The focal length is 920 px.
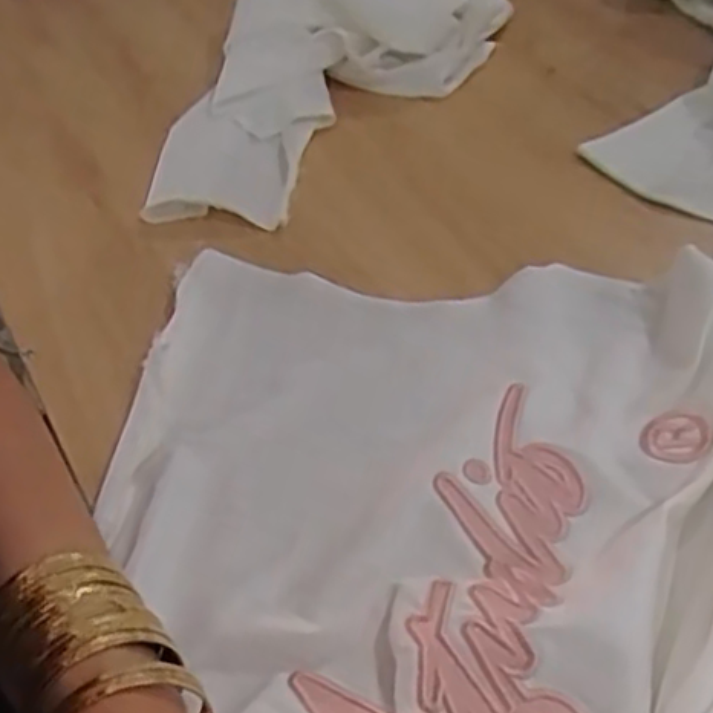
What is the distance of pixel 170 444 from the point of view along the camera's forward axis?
0.491 meters

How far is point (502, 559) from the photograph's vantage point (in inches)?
17.20

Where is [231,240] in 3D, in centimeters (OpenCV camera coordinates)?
(-8.4, -7.8, 62.1)

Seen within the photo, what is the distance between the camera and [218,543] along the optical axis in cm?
45.5

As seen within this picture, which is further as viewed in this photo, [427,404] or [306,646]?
[427,404]

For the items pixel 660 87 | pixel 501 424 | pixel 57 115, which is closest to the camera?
pixel 501 424

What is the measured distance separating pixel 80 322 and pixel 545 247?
0.299m

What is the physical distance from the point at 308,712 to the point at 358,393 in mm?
173

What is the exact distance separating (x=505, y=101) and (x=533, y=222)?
0.469 ft

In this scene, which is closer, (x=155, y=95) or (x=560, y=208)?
(x=560, y=208)

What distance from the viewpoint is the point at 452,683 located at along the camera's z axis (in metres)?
0.380

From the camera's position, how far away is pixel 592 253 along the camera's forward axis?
0.583m

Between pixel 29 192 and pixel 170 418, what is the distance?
0.272 metres

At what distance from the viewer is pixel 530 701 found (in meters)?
0.371

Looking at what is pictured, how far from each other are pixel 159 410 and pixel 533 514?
0.667 feet

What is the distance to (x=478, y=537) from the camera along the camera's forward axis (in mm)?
446

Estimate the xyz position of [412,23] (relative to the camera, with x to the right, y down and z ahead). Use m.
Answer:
(0.043, -0.258, 0.715)

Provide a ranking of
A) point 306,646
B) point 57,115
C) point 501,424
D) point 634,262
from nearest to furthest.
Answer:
point 306,646 → point 501,424 → point 634,262 → point 57,115

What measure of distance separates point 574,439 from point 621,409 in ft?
0.108

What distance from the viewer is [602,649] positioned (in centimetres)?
37.5

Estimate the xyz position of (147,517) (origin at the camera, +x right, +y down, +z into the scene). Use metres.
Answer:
(-0.106, 0.082, 0.469)

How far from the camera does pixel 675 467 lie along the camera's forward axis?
0.456 m
